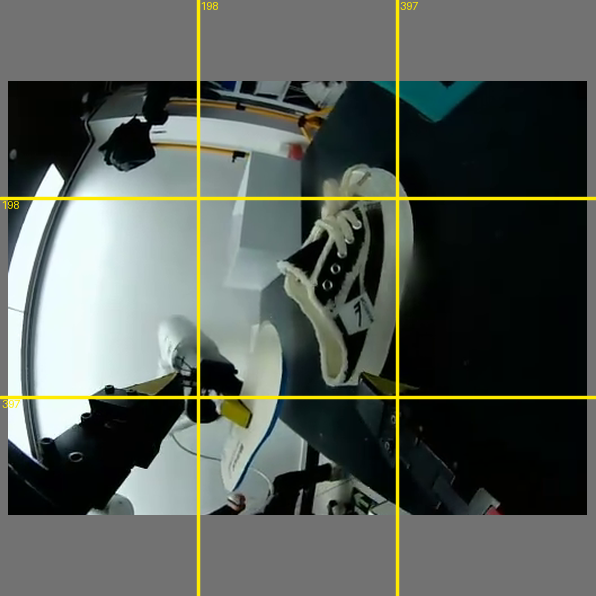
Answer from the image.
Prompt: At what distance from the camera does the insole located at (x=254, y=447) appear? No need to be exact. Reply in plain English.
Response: Around 8 inches.

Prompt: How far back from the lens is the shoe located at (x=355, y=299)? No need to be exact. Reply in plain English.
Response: It's about 9 inches away.

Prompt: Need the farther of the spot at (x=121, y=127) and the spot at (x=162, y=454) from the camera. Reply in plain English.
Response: The spot at (x=162, y=454) lies farther out.

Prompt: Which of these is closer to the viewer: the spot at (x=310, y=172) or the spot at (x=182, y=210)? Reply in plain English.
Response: The spot at (x=310, y=172) is nearer the lens.

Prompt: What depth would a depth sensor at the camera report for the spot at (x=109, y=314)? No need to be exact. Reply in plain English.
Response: That's 52 inches.

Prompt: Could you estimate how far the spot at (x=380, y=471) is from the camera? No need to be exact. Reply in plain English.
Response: Close to 8 inches.

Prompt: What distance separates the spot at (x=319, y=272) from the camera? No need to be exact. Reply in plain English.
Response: Its depth is about 9 inches.

